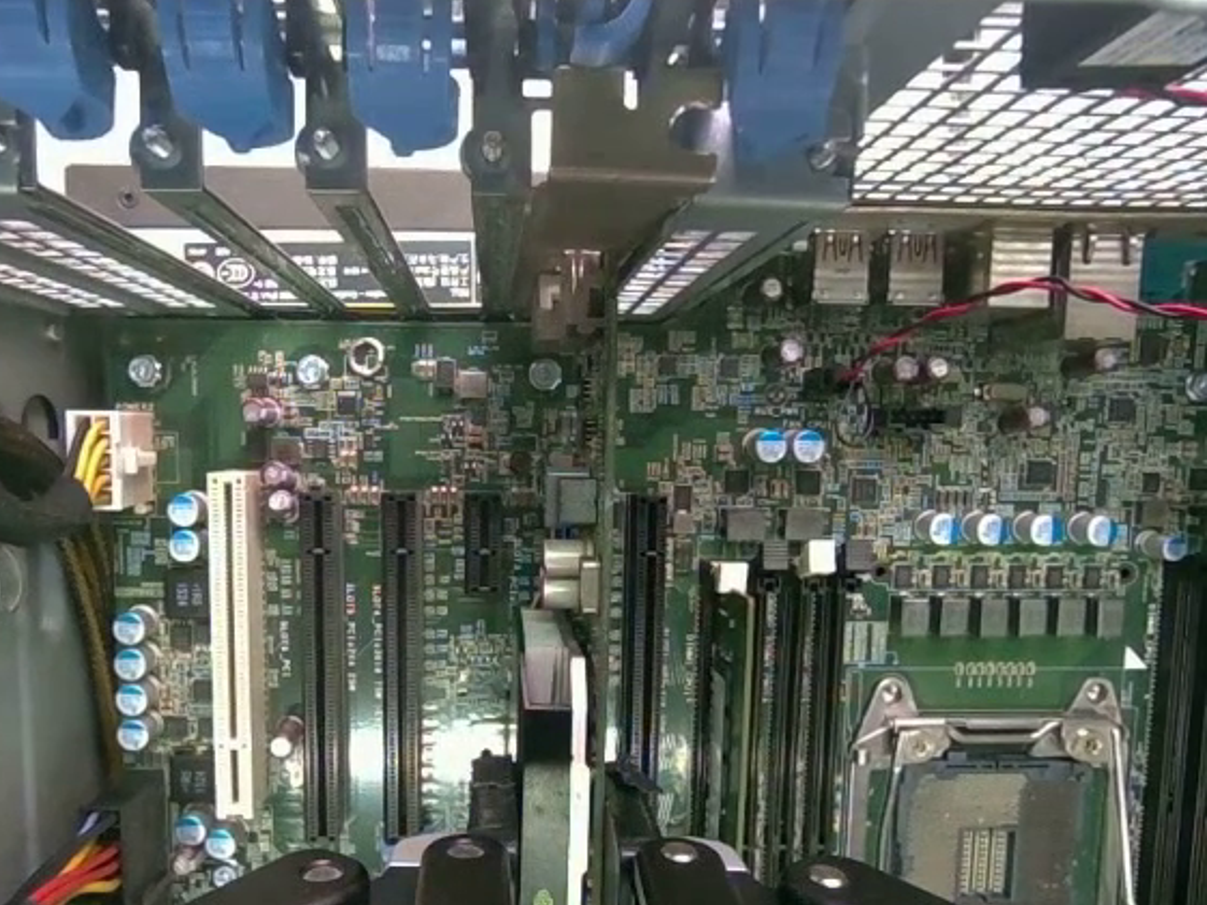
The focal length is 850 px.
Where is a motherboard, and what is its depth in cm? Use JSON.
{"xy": [859, 605], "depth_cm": 22.1}
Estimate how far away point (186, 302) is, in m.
0.191
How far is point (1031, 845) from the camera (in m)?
0.227
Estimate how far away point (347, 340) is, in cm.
21.2
